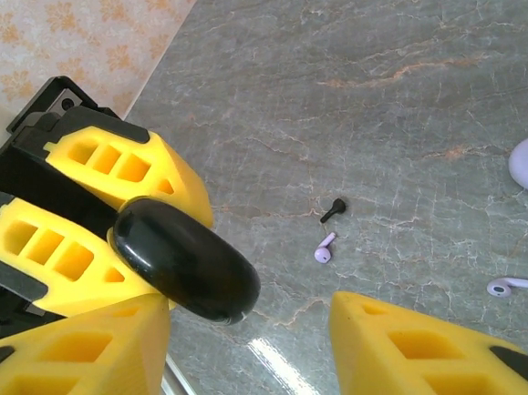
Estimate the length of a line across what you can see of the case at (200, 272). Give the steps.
Physical span ≈ 4.6 cm
Opposite edges: (118, 211), (250, 310)
Apparent span = √((250 - 118)² + (310 - 211)²) = 165 px
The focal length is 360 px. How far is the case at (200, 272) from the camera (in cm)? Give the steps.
Distance = focal length · physical span / apparent span = 360 · 4.6 / 165 = 10.0 cm
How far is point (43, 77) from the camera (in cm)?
64.1
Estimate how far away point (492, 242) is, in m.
0.296
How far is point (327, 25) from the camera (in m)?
0.477
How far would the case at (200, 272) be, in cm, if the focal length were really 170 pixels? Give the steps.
Distance = focal length · physical span / apparent span = 170 · 4.6 / 165 = 4.7 cm
